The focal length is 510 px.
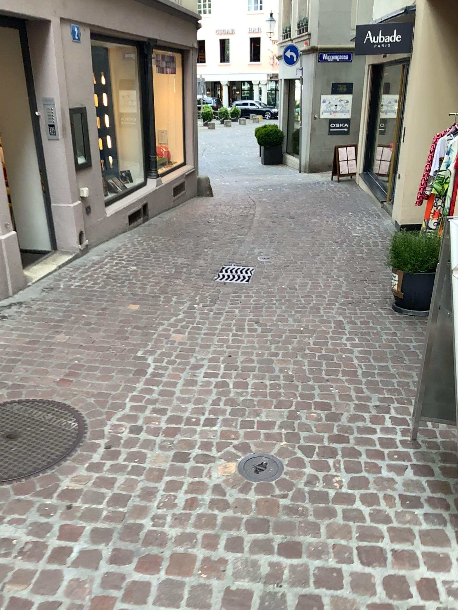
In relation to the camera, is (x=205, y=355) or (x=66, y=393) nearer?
(x=66, y=393)

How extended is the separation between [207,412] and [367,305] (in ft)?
6.98

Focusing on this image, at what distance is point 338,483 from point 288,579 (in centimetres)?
57

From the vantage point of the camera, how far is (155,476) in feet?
7.68

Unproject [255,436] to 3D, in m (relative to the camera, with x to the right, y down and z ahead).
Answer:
(0.14, 0.72, 2.64)

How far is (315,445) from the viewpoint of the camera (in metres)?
2.53

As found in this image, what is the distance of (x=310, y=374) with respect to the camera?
130 inches

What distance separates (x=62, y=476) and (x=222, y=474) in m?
0.74

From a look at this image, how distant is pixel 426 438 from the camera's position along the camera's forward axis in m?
2.51

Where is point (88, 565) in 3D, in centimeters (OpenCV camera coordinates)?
(-51, 98, 187)

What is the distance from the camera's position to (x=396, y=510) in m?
2.07

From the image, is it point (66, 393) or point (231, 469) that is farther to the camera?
point (66, 393)

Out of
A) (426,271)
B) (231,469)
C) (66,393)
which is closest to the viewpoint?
(231,469)

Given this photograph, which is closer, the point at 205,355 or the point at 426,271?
the point at 205,355

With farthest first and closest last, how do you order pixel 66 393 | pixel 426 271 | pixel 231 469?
1. pixel 426 271
2. pixel 66 393
3. pixel 231 469

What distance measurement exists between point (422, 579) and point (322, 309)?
277 centimetres

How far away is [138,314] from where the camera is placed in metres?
4.32

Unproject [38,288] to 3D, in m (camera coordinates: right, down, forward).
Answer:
(-1.84, -0.10, 4.91)

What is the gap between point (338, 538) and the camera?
194 centimetres

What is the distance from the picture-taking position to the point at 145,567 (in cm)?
185

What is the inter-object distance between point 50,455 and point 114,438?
320 mm

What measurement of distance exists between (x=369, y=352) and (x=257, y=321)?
100 cm

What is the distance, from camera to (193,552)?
190cm
